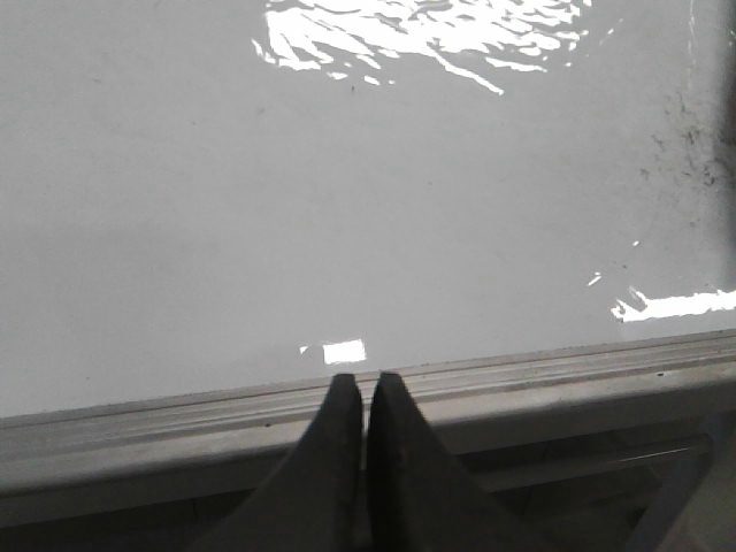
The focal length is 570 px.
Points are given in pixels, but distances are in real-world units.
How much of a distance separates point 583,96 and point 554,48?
18mm

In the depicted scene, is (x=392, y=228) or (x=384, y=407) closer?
(x=384, y=407)

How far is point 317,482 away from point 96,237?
0.108 metres

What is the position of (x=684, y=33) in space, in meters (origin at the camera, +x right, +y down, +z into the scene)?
(0.112, -0.078, 0.204)

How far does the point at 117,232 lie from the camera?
0.154 meters

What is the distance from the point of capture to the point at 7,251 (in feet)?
0.485

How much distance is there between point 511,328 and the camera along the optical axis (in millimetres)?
177

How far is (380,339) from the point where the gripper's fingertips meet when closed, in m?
0.052

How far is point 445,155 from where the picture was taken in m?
0.178

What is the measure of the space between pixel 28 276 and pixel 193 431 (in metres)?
0.059

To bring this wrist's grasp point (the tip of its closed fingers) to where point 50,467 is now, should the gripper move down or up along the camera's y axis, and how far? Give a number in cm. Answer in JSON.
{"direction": "down", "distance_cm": 2.0}

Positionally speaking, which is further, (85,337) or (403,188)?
(403,188)

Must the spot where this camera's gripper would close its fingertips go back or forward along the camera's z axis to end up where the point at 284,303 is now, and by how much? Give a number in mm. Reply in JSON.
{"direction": "forward", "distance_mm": 46}

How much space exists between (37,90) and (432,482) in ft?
0.475

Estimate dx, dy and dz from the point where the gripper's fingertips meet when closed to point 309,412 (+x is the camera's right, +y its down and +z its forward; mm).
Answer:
(-16, 12, 44)

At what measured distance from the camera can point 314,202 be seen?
0.548ft

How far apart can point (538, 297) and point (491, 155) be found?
0.047m

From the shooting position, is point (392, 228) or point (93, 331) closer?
point (93, 331)

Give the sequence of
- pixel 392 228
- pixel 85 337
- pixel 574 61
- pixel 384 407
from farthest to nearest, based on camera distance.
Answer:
pixel 574 61 → pixel 392 228 → pixel 85 337 → pixel 384 407

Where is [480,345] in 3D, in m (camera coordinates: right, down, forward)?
(0.034, 0.028, 0.174)

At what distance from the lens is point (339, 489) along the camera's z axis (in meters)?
0.073

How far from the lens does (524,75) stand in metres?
0.187

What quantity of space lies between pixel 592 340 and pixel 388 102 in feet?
0.327

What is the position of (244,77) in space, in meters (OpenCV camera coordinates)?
(-0.036, -0.051, 0.166)

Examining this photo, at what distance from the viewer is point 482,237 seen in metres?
0.178

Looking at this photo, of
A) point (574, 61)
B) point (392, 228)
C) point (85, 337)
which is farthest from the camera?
point (574, 61)

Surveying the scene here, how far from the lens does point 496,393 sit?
0.562ft
